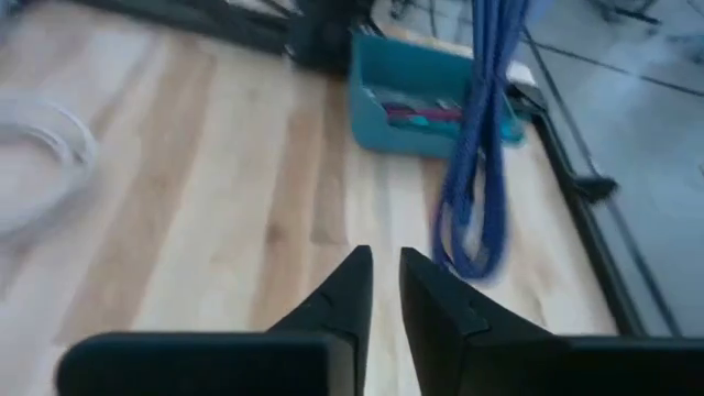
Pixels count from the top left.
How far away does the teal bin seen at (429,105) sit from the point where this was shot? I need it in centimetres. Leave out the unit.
51.9
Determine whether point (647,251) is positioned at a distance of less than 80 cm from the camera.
no
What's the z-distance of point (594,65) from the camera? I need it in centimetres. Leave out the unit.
322.7
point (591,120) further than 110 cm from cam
yes
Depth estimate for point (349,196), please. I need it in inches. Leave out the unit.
15.7
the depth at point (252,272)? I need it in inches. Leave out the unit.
12.6
